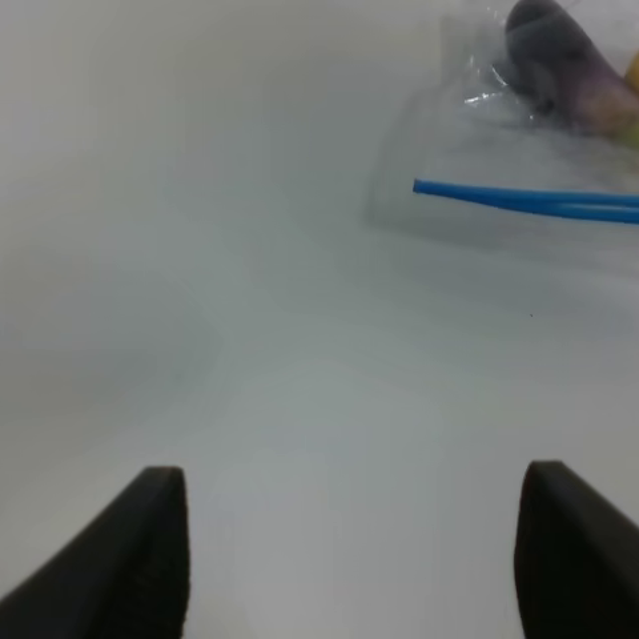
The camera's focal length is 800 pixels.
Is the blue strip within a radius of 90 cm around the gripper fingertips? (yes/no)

yes

